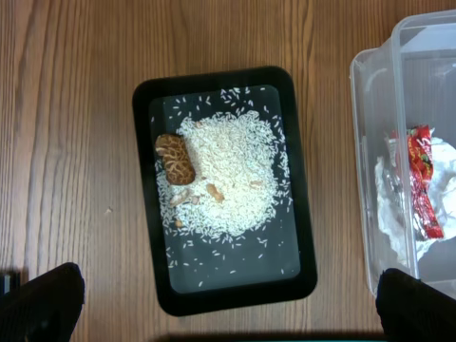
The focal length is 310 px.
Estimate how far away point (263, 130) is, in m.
0.39
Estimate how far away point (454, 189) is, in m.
0.37
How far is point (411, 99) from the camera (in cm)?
40.0
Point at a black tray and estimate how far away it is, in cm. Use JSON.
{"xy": [274, 276], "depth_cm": 39.4}
